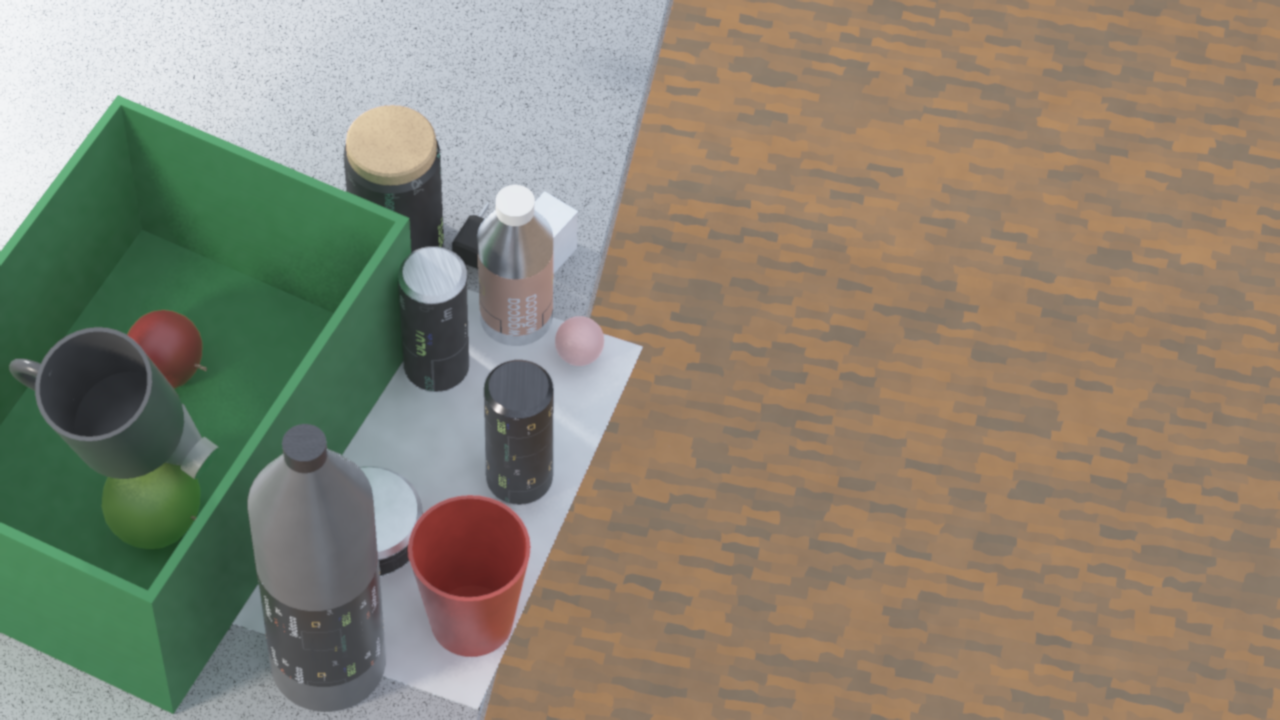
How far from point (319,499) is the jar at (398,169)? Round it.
About 0.4 m.
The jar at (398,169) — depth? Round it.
About 2.6 m.
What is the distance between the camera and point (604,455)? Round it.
About 3.7 m.
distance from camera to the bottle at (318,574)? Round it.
About 2.3 m.
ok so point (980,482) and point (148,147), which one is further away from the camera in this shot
Point (980,482).
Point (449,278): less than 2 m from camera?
No.
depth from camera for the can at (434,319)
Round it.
About 2.6 m.
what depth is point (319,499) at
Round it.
About 2.3 m.
